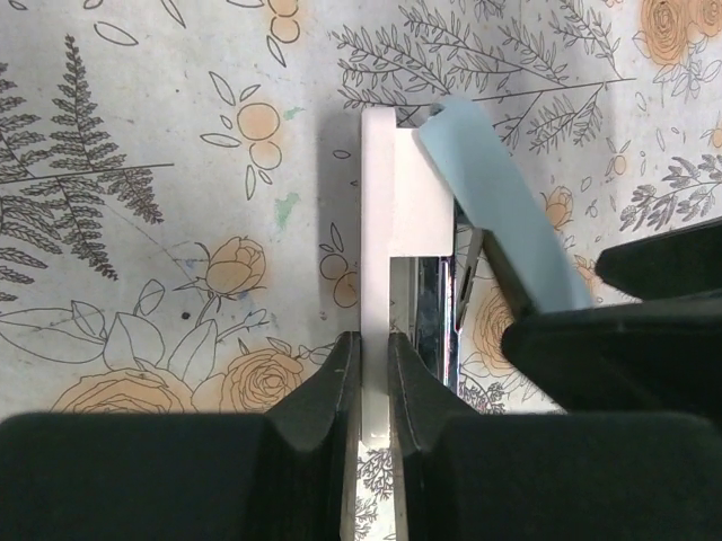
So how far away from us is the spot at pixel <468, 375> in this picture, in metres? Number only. 0.20
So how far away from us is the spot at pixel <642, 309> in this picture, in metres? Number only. 0.12
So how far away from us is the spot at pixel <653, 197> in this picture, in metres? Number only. 0.24
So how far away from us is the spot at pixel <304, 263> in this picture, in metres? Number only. 0.16
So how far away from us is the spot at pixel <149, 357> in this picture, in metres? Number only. 0.14
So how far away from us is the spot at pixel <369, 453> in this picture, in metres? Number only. 0.18
